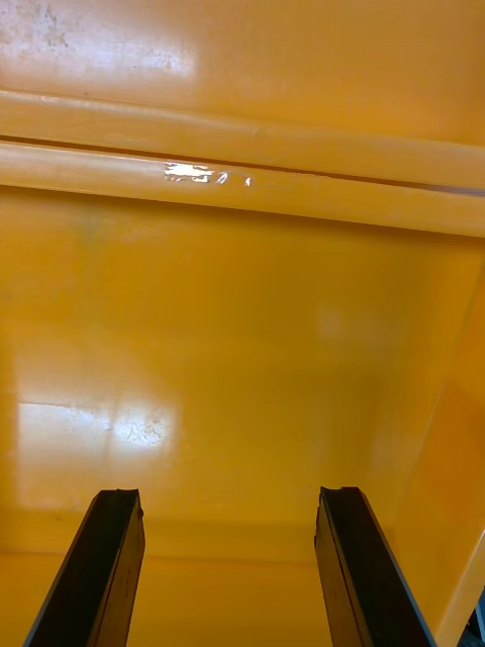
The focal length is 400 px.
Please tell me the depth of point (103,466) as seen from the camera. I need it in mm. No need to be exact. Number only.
266

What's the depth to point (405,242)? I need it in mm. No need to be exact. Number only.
220

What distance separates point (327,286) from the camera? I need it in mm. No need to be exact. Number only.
227

